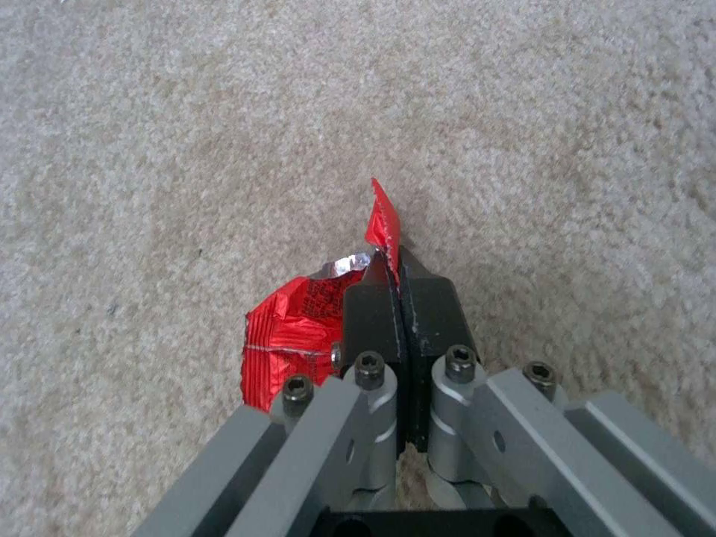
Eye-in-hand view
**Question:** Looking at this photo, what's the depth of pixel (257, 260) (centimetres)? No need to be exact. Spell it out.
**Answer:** Fifteen centimetres

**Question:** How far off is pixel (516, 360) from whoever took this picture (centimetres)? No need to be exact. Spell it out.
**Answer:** Twelve centimetres

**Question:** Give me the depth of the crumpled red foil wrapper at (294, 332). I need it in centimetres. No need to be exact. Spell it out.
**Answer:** Thirteen centimetres

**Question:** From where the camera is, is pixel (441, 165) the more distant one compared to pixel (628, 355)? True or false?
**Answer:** True

